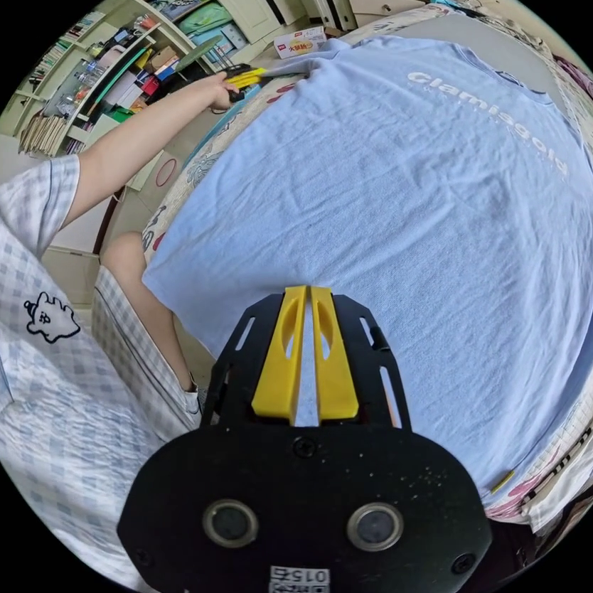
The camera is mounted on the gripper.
I'm trying to figure out if the spot at pixel (182, 301) or the light blue long-sleeve shirt at (407, 232) is closer to the camera. Which? Tell me briefly.
The light blue long-sleeve shirt at (407, 232) is closer.
I'm trying to figure out if the spot at pixel (425, 284) or the spot at pixel (337, 158) is closer to the camera. Which? Tell me briefly.
The spot at pixel (425, 284) is closer.
I'm trying to figure out if the spot at pixel (186, 291) or the spot at pixel (259, 252) is closer to the camera. Which? Tell me briefly.
The spot at pixel (259, 252) is closer.
Check whether the distance from the camera to the spot at pixel (338, 134) is below 120mm. Reply YES or NO.
NO.
Give me the depth of the spot at pixel (233, 308). Tell me briefly.
It's roughly 238mm from the lens.
Checking: how far is the spot at pixel (337, 158) from the light blue long-sleeve shirt at (407, 232)? Tell me briefly.
It comes to 122mm.
